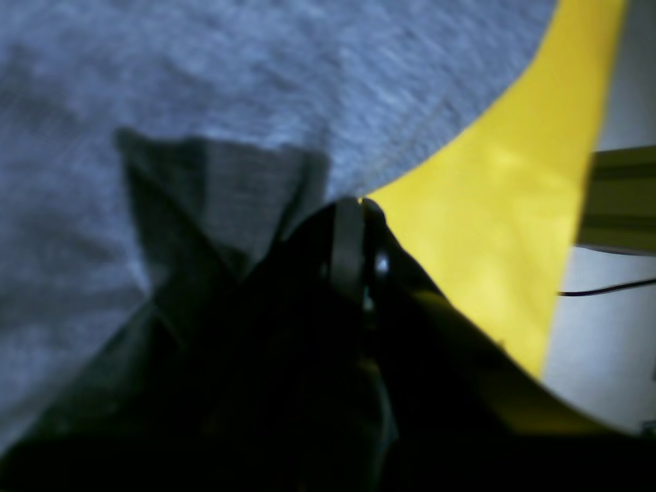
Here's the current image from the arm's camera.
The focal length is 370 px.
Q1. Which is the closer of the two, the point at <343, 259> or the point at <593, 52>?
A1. The point at <343, 259>.

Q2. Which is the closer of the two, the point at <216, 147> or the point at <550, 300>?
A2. The point at <216, 147>.

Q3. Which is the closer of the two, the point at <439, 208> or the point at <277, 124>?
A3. The point at <277, 124>.

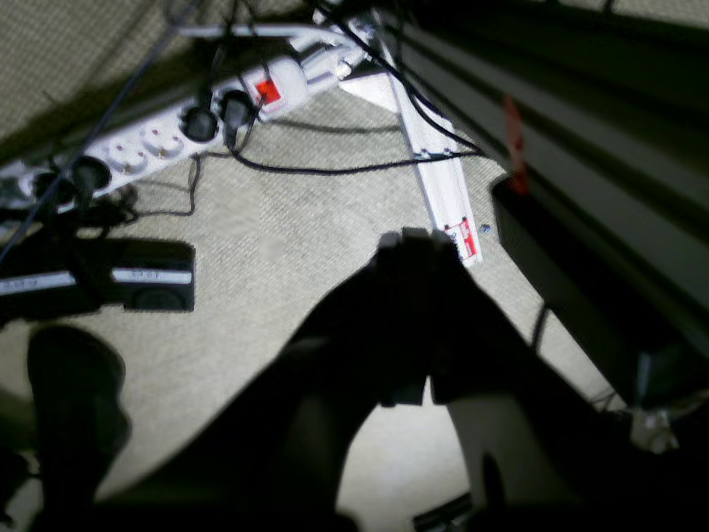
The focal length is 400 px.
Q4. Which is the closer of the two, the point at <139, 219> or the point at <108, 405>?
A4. The point at <139, 219>.

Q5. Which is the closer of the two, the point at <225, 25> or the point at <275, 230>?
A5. The point at <225, 25>.

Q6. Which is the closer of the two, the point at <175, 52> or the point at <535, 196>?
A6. The point at <535, 196>.

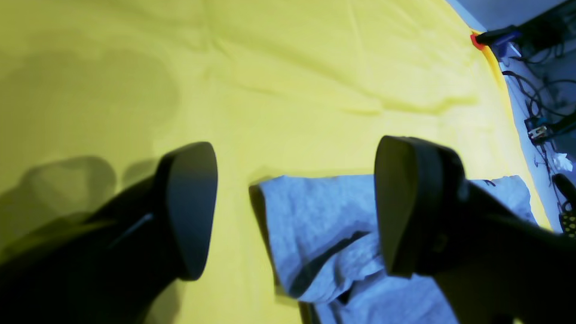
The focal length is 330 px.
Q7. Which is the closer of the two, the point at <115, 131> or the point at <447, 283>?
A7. The point at <447, 283>.

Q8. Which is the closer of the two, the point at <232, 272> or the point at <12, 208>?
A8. The point at <12, 208>.

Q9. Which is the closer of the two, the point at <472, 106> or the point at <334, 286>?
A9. The point at <334, 286>.

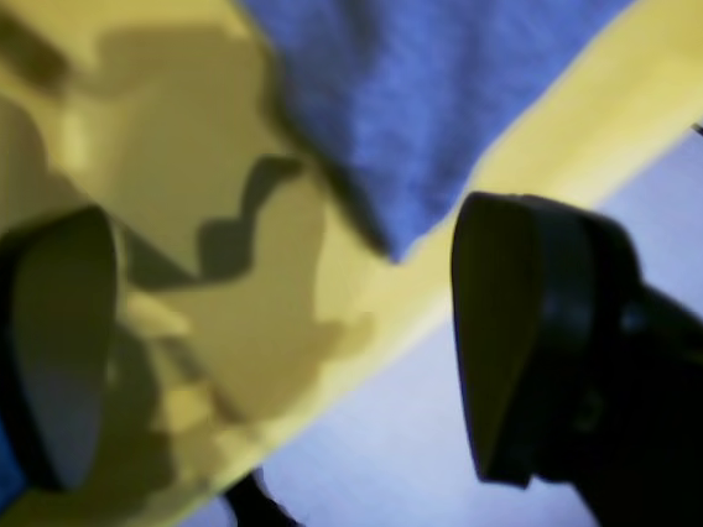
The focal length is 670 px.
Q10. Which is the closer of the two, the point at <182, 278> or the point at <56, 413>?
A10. The point at <56, 413>.

